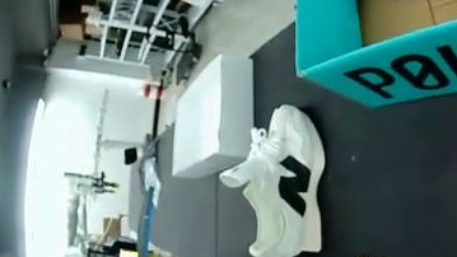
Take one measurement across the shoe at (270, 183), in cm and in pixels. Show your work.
Actual size: about 16.3 cm
Endpoints: (224, 183), (317, 183)
Apparent size = 317 - 224 = 93 px
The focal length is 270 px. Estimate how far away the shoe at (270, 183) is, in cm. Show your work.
Distance = focal length * actual size / apparent size = 270 * 16.3 / 93 = 47.3 cm
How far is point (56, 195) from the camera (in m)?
3.577
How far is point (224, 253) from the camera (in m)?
0.771
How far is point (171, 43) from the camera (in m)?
3.694
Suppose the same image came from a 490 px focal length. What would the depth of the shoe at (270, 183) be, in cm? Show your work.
Distance = focal length * actual size / apparent size = 490 * 16.3 / 93 = 85.9 cm
